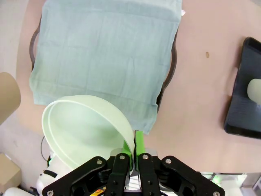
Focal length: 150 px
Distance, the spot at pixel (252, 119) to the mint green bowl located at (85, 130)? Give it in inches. 19.2 in.
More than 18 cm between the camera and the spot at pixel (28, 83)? Yep.
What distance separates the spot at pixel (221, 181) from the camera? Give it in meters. 0.581 m.
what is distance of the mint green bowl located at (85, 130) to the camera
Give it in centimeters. 16.1 cm.
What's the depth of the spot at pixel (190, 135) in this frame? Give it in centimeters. 40.2 cm.
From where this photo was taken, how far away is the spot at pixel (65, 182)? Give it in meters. 0.078 m.
